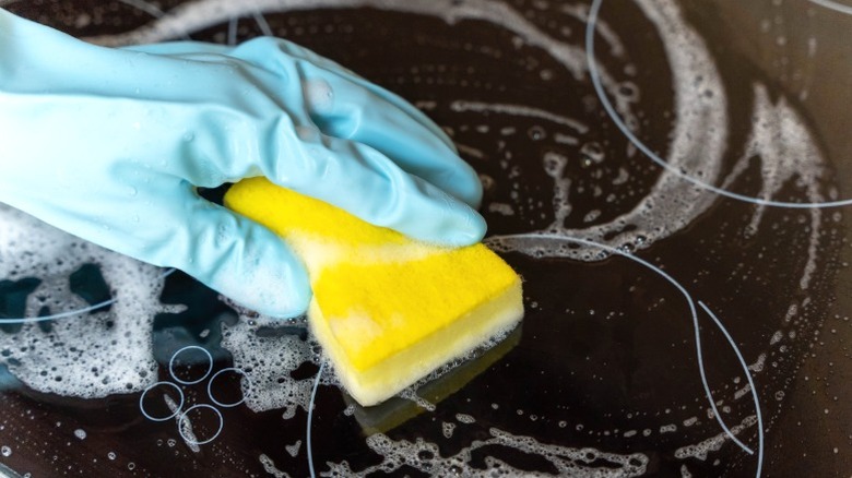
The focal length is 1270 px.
(1) Based on this photo, what's the distance between the spot at (613,68) and the yellow sponge at (385,291) (meters)? Return JSON.
Solution: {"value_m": 0.153}
(2) Estimate how far from the lens the spot at (215,92) is. (in meters) Return JSON.
Solution: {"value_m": 0.407}
(3) Depth-wise, the yellow sponge or the spot at (613,68): which comes first? Return JSON.
Solution: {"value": "yellow sponge"}
(4) Let me know the depth of the spot at (143,282). (in meters) Return JSON.
Solution: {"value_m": 0.450}
(5) Need depth of the spot at (486,42) from the camera. (in meters) Return JSON.
Solution: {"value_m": 0.514}
(6) Say how far the spot at (143,282) is from the spot at (215,92). (in meters) Return JSON.
Solution: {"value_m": 0.082}
